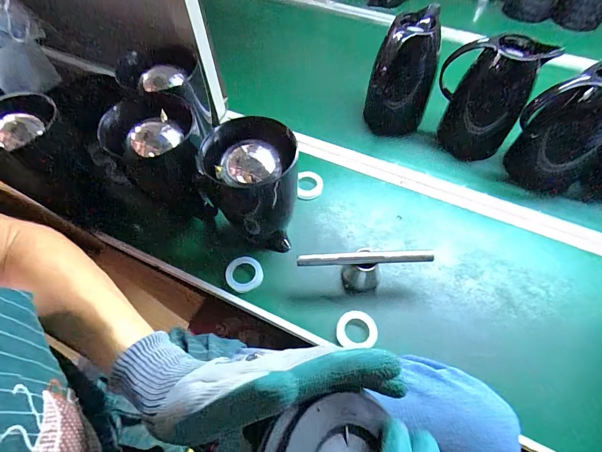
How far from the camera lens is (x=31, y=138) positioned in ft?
1.611

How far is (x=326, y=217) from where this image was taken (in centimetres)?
59.4

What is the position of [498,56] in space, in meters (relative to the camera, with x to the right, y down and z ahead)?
(0.328, -0.281, 0.548)

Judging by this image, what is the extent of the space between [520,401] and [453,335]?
0.389 feet

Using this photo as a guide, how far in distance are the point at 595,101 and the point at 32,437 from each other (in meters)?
0.763

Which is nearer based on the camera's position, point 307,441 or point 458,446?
point 307,441

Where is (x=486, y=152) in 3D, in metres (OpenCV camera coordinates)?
(0.381, -0.150, 0.677)

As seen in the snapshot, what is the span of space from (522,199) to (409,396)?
51.1 centimetres

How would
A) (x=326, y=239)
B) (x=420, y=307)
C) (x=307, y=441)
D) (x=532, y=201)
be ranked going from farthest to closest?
(x=532, y=201) > (x=326, y=239) > (x=420, y=307) > (x=307, y=441)

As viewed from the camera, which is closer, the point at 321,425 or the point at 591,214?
the point at 321,425

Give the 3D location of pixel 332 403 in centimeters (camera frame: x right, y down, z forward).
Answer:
(2.1, 12.1, 22.6)

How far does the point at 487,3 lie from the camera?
1005 mm

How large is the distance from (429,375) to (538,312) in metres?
0.272

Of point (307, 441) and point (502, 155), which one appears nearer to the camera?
point (307, 441)

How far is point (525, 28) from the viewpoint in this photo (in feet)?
3.214

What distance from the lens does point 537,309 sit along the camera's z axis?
0.507m

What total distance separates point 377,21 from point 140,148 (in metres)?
0.979

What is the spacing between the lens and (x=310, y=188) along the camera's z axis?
620 millimetres

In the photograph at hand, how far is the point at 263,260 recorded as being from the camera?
55.6cm

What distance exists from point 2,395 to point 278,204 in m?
0.381

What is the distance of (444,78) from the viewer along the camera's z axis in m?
0.603

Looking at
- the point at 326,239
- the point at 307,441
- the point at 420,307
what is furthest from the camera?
the point at 326,239

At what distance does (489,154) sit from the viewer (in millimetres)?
675
